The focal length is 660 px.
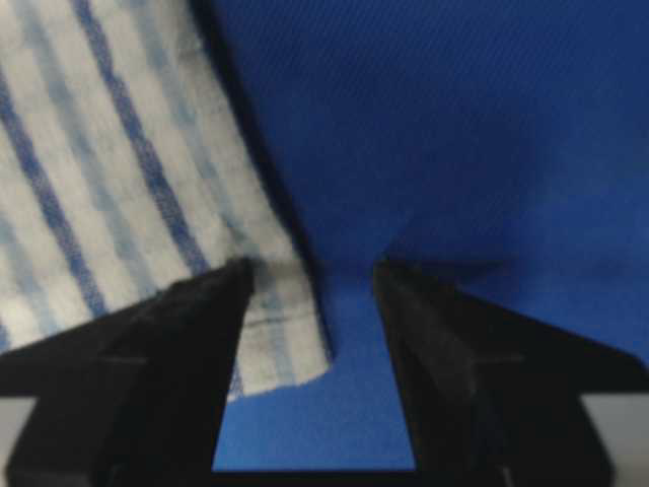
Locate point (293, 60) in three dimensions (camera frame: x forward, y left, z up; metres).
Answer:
(0.153, 0.006, 0.045)

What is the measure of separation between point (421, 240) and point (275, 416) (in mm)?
63

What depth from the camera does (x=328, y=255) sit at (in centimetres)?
16.6

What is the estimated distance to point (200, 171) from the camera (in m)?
0.15

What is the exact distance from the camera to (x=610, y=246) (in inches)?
6.37

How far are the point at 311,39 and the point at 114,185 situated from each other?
0.06m

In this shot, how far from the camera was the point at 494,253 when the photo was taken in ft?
0.54

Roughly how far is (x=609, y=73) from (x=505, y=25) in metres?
0.03

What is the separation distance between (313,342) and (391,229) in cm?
3.5

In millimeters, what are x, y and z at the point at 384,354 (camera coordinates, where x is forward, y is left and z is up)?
(173, -17, -27)

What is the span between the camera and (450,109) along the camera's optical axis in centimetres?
15.4

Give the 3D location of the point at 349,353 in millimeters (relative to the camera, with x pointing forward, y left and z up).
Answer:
(173, -8, -26)

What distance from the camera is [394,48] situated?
0.15m

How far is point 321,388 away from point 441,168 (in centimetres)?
6.6

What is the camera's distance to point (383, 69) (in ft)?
0.50

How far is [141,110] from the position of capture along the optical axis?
14.9cm

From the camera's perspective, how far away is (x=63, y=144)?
0.498 ft

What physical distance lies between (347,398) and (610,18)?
0.11m
